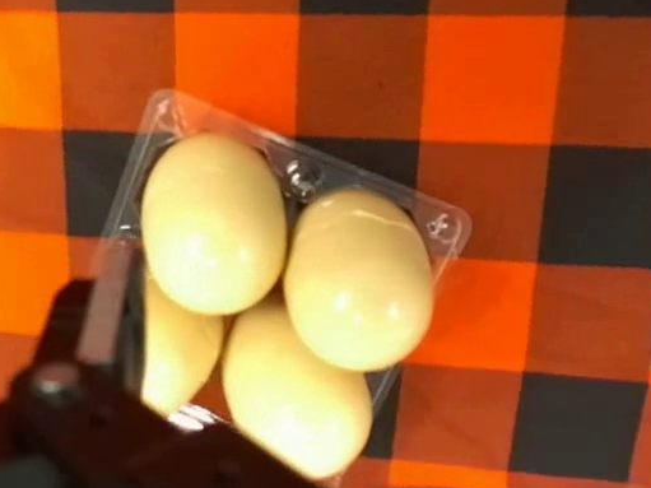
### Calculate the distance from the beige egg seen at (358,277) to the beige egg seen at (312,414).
1.8in

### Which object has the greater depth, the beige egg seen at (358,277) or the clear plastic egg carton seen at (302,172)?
the clear plastic egg carton

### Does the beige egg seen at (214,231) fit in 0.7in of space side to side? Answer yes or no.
no

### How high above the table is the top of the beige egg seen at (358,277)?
2.3in

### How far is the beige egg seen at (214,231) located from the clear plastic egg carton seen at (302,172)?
2.2in

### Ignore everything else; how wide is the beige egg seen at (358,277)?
1.7in

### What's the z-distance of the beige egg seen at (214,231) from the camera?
10.5in

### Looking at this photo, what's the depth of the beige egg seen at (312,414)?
10.8in

